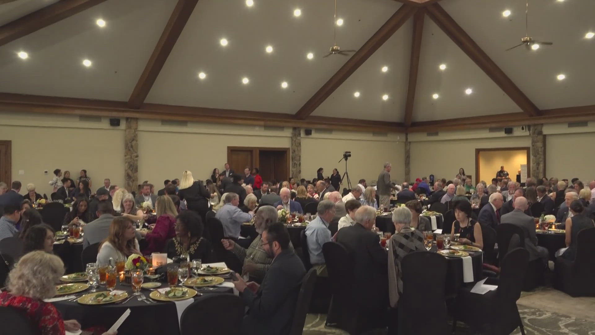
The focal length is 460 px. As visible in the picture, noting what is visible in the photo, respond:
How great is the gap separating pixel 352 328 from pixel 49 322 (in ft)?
8.57

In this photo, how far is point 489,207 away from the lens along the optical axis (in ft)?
19.6

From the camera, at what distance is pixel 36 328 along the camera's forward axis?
219 cm

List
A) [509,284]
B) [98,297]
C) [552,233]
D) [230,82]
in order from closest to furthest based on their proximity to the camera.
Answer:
1. [98,297]
2. [509,284]
3. [552,233]
4. [230,82]

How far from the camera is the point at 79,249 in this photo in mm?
5250

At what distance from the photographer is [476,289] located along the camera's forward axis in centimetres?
411

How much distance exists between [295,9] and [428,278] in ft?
29.0

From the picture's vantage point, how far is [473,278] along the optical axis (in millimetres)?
4270

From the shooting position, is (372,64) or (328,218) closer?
(328,218)

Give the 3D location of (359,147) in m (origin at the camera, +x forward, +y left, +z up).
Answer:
(17.80, -2.41, 0.77)

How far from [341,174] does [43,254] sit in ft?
50.2

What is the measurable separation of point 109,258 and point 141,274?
2.16 feet

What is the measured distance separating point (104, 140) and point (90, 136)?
0.36 meters

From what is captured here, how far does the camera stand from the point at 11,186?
8.85 metres

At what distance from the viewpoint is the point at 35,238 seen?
139 inches

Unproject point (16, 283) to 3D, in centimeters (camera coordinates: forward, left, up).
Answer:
(220, 136, -56)

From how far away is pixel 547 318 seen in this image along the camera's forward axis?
4758 millimetres

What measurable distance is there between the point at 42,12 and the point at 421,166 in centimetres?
1461

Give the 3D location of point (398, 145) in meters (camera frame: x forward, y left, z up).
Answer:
(18.95, -4.20, 0.91)

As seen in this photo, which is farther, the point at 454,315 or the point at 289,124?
the point at 289,124

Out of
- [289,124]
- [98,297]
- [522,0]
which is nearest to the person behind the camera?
[98,297]

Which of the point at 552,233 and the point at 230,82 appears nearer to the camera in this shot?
the point at 552,233

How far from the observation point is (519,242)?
15.0 ft
